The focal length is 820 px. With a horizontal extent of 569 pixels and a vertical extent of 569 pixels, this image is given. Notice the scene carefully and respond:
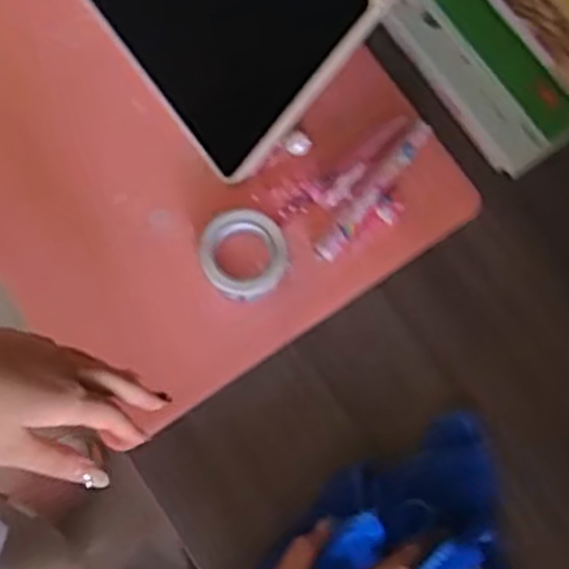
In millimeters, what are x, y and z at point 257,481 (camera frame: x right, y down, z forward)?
(-19, 138, 577)

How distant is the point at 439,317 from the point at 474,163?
11.6cm

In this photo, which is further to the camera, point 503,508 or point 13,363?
point 503,508

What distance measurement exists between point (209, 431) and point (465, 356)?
0.191m

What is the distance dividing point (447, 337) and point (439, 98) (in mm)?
174

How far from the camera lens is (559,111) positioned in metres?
0.604

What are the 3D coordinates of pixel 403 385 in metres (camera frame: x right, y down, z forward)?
(0.085, 0.072, 0.592)

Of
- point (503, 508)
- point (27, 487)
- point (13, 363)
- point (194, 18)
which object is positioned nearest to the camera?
point (13, 363)

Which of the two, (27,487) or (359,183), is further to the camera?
(27,487)

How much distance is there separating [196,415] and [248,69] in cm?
29.5

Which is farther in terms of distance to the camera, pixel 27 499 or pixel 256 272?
pixel 27 499

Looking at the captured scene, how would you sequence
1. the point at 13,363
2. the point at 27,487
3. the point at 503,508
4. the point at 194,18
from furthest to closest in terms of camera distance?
the point at 27,487
the point at 194,18
the point at 503,508
the point at 13,363

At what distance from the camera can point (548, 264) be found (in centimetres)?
59.4

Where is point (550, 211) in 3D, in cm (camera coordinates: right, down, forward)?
(19.0, -5.3, 59.6)

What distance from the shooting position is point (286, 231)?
1.895 ft

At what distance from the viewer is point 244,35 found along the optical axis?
26.68 inches

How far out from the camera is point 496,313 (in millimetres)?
596

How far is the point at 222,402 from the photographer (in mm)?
581

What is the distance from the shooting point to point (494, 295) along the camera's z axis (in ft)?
1.957

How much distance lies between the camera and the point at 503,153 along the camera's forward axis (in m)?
0.607

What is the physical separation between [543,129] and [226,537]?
0.370 metres

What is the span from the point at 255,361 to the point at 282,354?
0.028 metres

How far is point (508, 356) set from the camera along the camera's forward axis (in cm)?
59.3
